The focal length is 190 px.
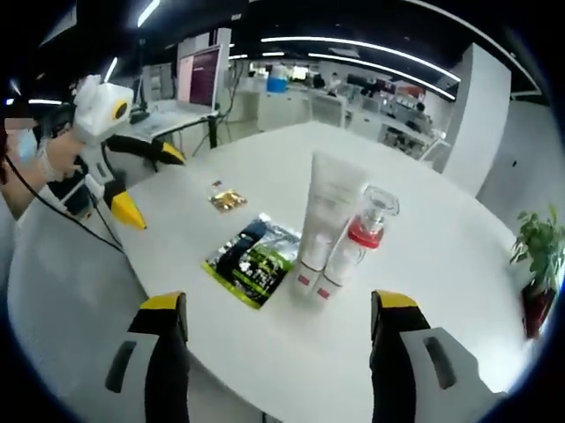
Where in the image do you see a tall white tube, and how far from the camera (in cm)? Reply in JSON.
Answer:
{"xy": [328, 211], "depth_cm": 19.2}

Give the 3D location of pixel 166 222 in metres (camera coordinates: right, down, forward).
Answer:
(-0.231, 0.020, 0.333)

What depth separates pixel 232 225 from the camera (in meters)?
0.347

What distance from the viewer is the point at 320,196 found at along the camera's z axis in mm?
188

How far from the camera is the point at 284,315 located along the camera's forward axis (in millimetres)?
226

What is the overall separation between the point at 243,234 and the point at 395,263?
11.67 inches

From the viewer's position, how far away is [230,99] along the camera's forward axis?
3082 mm

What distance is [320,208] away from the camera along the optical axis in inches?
7.65

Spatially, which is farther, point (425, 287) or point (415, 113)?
point (415, 113)

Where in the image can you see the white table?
[441, 255]

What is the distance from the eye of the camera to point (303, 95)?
2249mm

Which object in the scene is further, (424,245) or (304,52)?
(304,52)

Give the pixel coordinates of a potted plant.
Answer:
(538, 252)

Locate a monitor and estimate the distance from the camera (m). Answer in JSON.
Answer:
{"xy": [201, 75], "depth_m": 0.480}

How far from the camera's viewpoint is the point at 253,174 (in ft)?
1.627

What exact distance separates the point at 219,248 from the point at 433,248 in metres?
0.480

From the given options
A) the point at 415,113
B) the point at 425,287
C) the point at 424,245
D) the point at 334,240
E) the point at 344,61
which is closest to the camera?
the point at 334,240

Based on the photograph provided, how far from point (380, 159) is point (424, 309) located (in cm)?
67.1

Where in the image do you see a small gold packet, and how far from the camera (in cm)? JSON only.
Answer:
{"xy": [228, 201], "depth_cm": 40.0}

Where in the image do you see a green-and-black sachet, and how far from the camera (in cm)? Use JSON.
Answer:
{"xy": [255, 253], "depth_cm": 29.8}

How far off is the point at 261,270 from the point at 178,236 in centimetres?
17.0

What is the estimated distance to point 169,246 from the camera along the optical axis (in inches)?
11.43

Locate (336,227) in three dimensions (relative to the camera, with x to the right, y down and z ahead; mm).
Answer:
(61, 16, 193)
